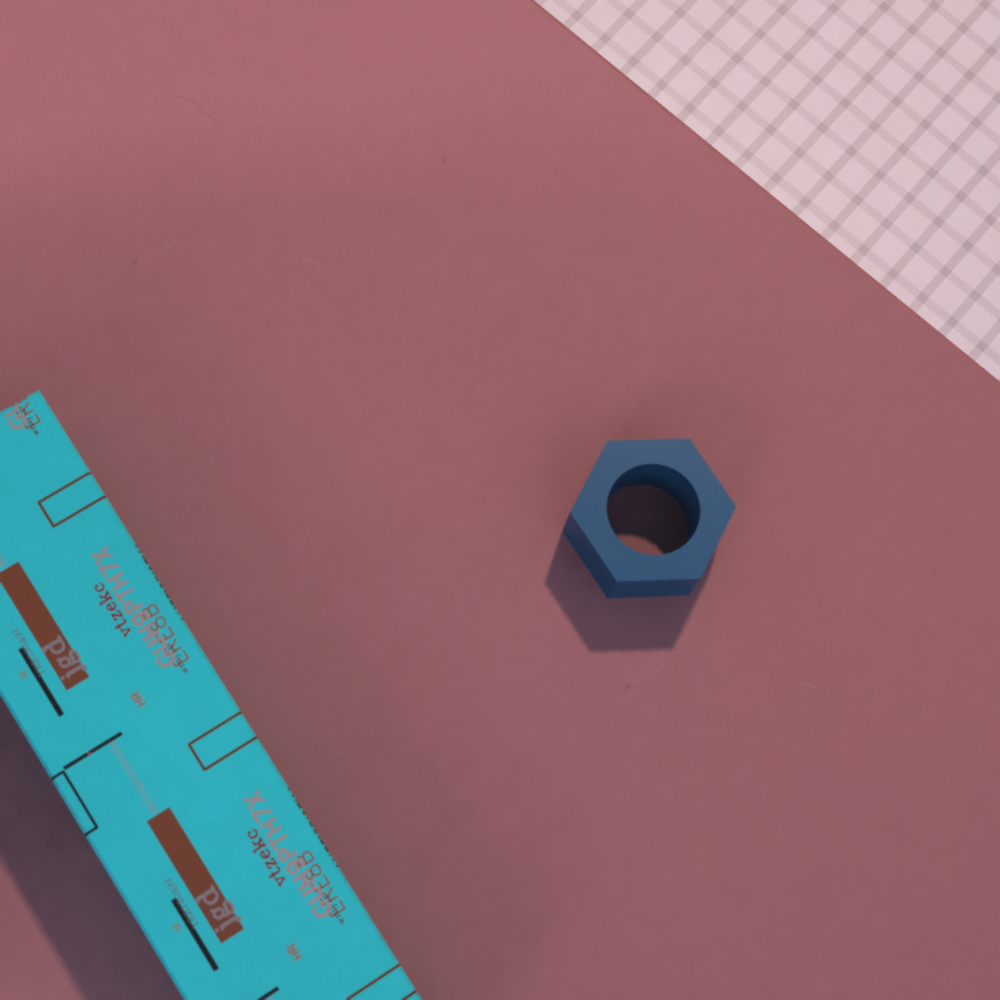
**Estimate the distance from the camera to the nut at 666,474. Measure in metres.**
roughly 0.555 m

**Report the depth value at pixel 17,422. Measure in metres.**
roughly 0.524 m

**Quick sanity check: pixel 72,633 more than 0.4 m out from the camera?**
yes

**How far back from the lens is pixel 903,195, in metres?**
roughly 1.642 m

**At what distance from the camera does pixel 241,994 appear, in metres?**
roughly 0.491 m

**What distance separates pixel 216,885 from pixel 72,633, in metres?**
roughly 0.072 m

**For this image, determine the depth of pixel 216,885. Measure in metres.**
roughly 0.498 m

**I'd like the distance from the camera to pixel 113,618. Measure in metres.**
roughly 0.513 m

